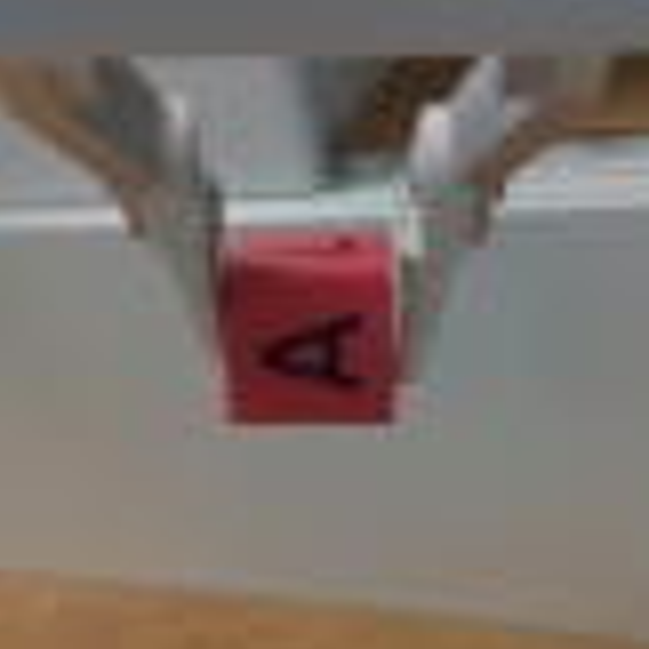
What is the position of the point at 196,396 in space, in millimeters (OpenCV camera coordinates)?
(-52, 29, 341)

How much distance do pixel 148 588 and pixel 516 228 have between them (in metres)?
0.261

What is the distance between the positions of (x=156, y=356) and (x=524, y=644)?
0.661 ft

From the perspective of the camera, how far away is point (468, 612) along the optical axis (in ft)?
1.229

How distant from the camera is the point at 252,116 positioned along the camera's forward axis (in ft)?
0.909

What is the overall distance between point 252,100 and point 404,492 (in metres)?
0.169

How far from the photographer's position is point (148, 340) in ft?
1.082

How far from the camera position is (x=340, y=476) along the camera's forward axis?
0.349 metres

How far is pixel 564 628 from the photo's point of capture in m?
0.366

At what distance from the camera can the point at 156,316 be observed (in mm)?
323

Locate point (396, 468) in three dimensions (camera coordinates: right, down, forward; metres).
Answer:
(0.029, 0.059, 0.340)

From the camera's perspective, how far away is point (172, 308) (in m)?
0.319

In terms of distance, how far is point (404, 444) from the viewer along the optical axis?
33.3cm

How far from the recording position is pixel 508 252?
279 millimetres

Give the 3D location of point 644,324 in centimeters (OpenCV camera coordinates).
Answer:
(10.7, 0.0, 28.2)
